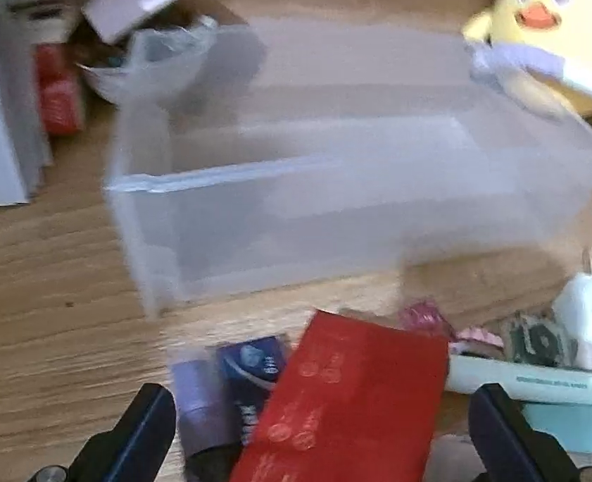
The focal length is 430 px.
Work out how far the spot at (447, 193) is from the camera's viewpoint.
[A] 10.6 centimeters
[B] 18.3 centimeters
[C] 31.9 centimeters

B

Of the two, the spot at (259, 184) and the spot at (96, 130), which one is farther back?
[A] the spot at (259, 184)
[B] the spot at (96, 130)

B

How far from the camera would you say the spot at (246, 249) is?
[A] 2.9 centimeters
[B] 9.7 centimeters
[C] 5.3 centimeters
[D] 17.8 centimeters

D

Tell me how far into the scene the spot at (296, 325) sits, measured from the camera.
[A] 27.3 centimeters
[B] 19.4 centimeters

B

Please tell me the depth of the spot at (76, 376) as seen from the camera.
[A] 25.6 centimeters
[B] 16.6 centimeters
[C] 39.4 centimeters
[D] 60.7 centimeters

B

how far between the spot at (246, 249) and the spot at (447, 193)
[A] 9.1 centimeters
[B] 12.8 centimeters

A

